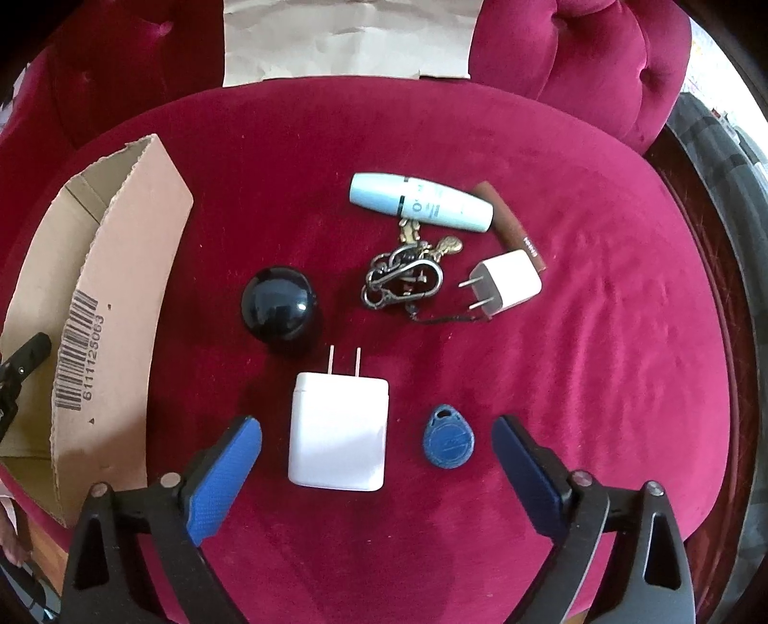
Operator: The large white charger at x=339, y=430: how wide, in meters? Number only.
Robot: 0.043
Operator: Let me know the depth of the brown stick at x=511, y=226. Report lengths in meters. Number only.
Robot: 0.168
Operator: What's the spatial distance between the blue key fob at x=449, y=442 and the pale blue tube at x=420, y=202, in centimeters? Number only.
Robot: 13.3
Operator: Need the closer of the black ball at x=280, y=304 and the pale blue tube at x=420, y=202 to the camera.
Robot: black ball
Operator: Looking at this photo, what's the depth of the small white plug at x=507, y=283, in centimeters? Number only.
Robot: 14.5
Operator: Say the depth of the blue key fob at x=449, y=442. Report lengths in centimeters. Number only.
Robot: 14.0
